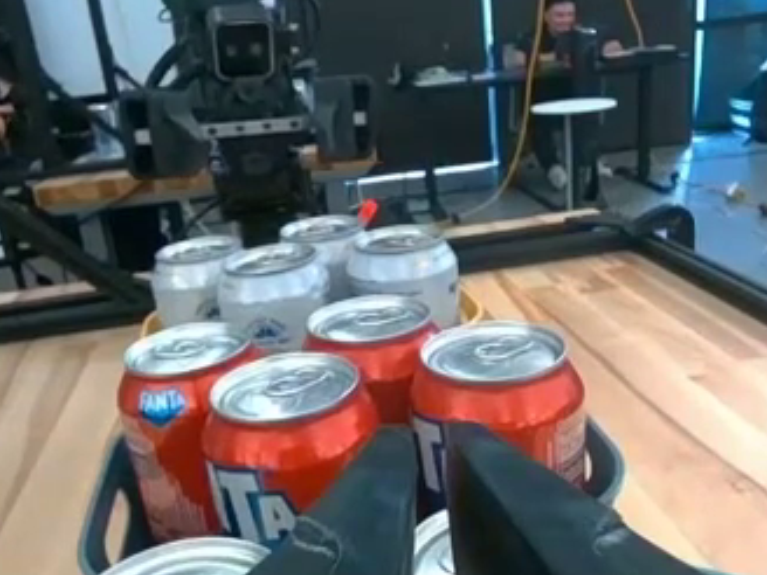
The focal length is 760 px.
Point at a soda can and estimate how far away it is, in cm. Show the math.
Location: (291, 428)
Opposite edges: (213, 502), (341, 359)
Span in pixels = sqrt((341 - 213)**2 + (502 - 359)**2) = 192 px
Real span ~ 6.8 cm
Depth = focal length * real span / span in pixels = 760 * 6.8 / 192 = 26.9 cm
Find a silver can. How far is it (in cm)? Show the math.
Location: (405, 265)
Opposite edges: (353, 245), (457, 288)
Span in pixels = sqrt((457 - 353)**2 + (288 - 245)**2) = 113 px
Real span ~ 6.5 cm
Depth = focal length * real span / span in pixels = 760 * 6.5 / 113 = 43.7 cm
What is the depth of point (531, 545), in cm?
6.9
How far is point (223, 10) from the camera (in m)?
0.545
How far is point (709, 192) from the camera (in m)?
4.345
